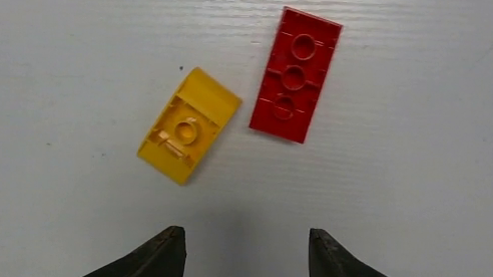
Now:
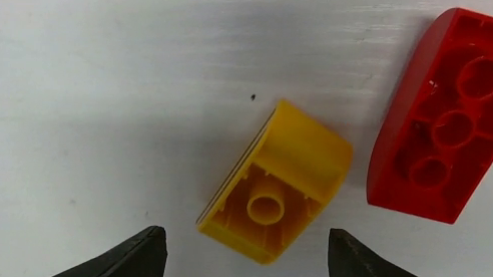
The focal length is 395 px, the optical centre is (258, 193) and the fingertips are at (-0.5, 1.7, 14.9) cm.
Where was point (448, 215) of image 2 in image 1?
[298, 136]
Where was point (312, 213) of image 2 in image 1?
[214, 134]
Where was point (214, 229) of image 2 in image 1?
[149, 150]
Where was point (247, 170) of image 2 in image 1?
[172, 101]
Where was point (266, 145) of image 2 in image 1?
[184, 85]
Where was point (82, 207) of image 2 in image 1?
[56, 148]
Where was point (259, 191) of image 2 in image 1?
[180, 115]
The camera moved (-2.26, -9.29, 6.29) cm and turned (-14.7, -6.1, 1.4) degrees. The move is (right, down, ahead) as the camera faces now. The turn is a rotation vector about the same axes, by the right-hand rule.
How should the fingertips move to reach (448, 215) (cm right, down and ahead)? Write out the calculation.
Match in image 1: (298, 136)
Lens distortion: small
Without the rotation = (298, 136) rotated by (14.7, 6.1, -1.4) degrees = (343, 22)
Parallax in y = 22 - 215 = -193 px
Pixels from centre = 22 - 193 = -171 px
Depth = (focal length * move down - pixels from centre * move ahead) / parallax = (395 * (-9.29) - (-171) * 6.29) / (-193) = (-3669.55 - (-1075.59)) / (-193) = -2593.96 / (-193) = 13.4 cm
Right of the camera = (x - centre x) * depth / focal length = (448 - 258) * 13.4 / 395 = 6.4 cm
Down from the camera = (y - centre y) * depth / focal length = (215 - 193) * 13.4 / 395 = 0.7 cm
From the fingertips = (right, down, depth) - fingertips = (6.4, 0.7, 13.4) - (-0.5, 1.7, 14.9) = (6.9, -1.0, -1.5) cm
Between the fingers? no
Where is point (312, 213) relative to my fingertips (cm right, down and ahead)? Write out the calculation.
Match in image 1: (214, 134)
Lens distortion: small
Without the rotation = (214, 134) rotated by (14.7, 6.1, -1.4) degrees = (252, 25)
Parallax in y = 25 - 213 = -188 px
Pixels from centre = 25 - 193 = -168 px
Depth = (focal length * move down - pixels from centre * move ahead) / parallax = (395 * (-9.29) - (-168) * 6.29) / (-188) = (-3669.55 - (-1056.72)) / (-188) = -2612.83 / (-188) = 13.9 cm
Right of the camera = (x - centre x) * depth / focal length = (312 - 258) * 13.9 / 395 = 1.9 cm
Down from the camera = (y - centre y) * depth / focal length = (213 - 193) * 13.9 / 395 = 0.7 cm
From the fingertips = (right, down, depth) - fingertips = (1.9, 0.7, 13.9) - (-0.5, 1.7, 14.9) = (2.4, -1.0, -1.0) cm
Between the fingers? maybe
